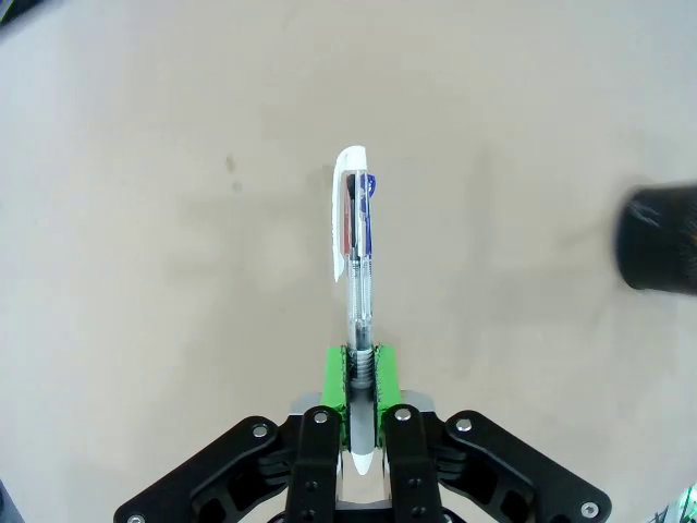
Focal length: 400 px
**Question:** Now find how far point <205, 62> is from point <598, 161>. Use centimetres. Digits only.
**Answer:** 27.8

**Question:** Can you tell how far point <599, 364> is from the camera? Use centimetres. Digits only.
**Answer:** 25.1

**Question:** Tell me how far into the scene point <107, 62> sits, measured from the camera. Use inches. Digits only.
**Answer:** 8.3

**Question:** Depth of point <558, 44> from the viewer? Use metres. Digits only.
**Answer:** 0.229

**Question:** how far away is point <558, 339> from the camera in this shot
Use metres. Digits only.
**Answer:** 0.247

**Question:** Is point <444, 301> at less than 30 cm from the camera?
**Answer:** yes

